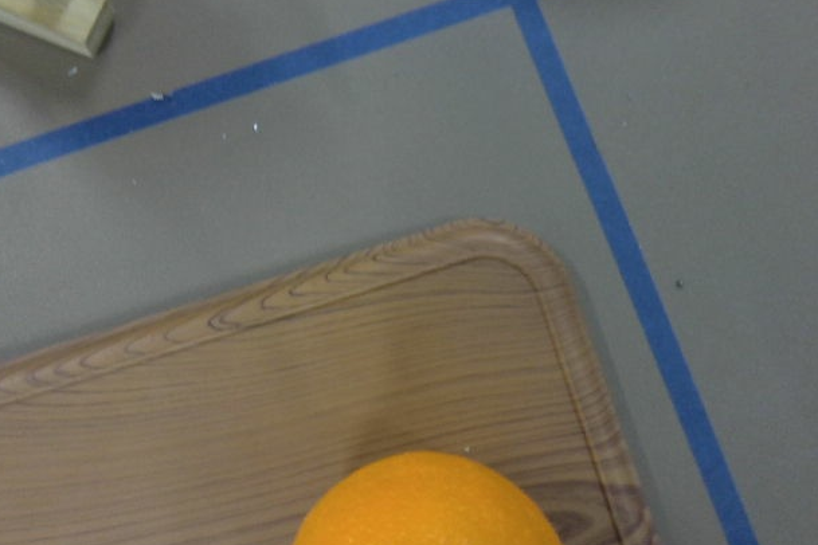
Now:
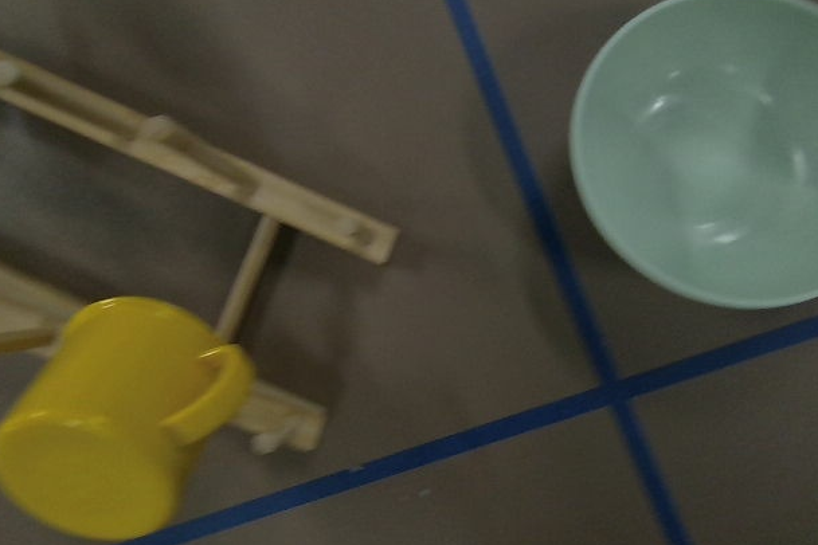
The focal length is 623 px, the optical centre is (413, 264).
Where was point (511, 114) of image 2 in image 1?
out of view
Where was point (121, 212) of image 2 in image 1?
out of view
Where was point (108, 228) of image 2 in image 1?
out of view
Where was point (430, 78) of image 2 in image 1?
out of view
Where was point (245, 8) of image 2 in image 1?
out of view
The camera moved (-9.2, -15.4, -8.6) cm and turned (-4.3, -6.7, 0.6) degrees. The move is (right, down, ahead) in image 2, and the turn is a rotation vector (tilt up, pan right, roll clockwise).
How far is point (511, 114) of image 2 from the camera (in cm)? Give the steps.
Match in image 1: out of view, so can't triangulate
Depth: about 31.5 cm
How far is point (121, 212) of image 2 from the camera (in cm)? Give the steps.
Match in image 1: out of view, so can't triangulate
Depth: about 32.9 cm
